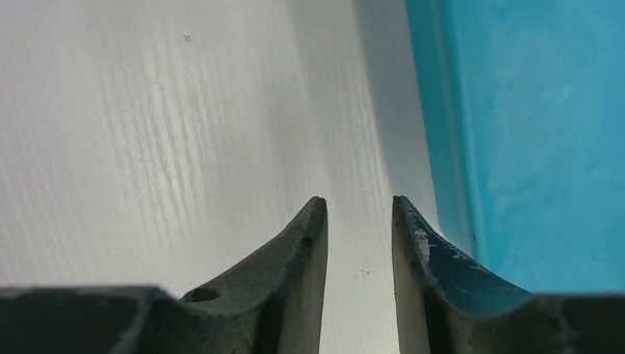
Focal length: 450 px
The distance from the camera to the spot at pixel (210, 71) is 19.2 cm.
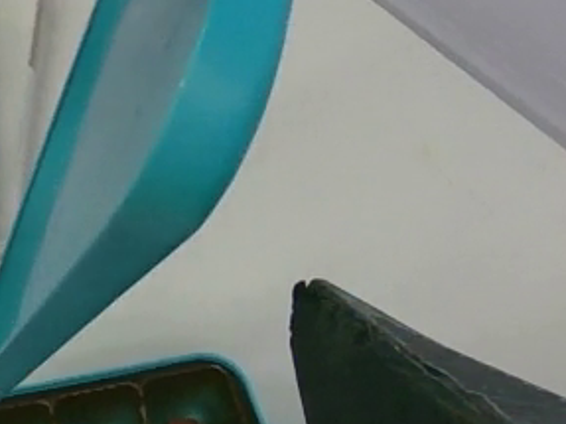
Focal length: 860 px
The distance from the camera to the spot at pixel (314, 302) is 14.2 cm.
